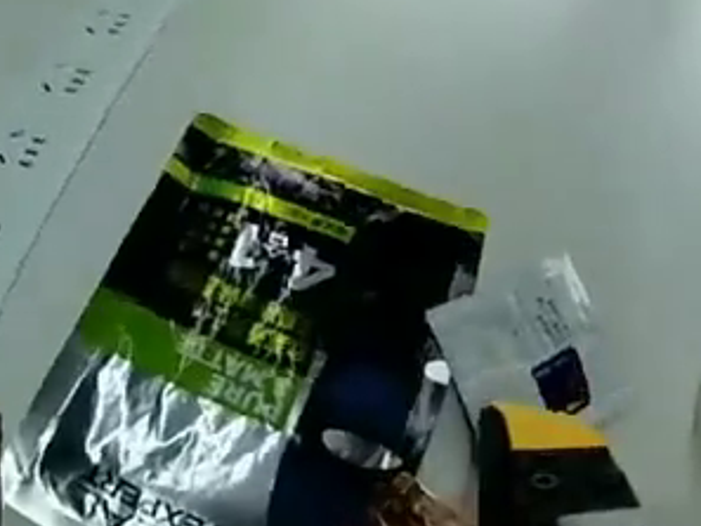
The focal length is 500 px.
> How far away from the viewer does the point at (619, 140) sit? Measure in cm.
20.5 centimeters.
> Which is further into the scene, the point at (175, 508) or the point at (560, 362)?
The point at (560, 362).
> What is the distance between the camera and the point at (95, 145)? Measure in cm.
17.7 centimeters.
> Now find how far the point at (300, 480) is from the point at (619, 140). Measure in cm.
19.4 centimeters.
